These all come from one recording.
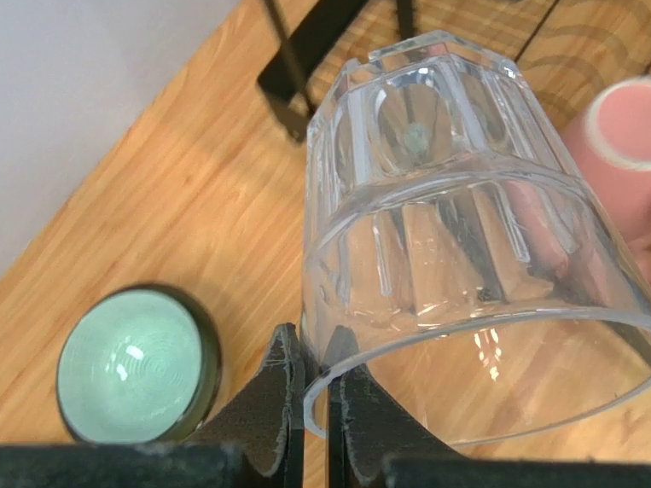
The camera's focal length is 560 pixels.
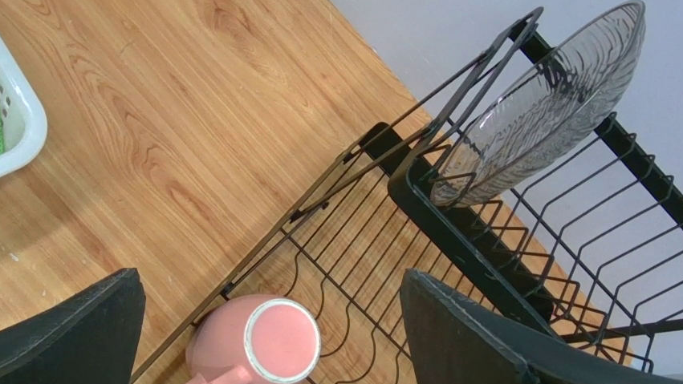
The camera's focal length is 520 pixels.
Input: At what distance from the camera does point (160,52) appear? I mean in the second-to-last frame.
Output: 53.7 cm
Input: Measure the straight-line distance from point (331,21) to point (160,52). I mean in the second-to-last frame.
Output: 17.1 cm
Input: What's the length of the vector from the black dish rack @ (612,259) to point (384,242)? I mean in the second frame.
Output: 29.7 cm
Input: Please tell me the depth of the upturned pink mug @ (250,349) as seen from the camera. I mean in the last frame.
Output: 33.0 cm
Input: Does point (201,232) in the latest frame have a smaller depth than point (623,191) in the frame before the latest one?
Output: No
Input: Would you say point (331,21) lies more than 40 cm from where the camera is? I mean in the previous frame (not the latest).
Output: Yes
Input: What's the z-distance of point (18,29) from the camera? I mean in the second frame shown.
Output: 45.6 cm
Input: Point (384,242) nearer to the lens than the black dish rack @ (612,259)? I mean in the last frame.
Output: Yes
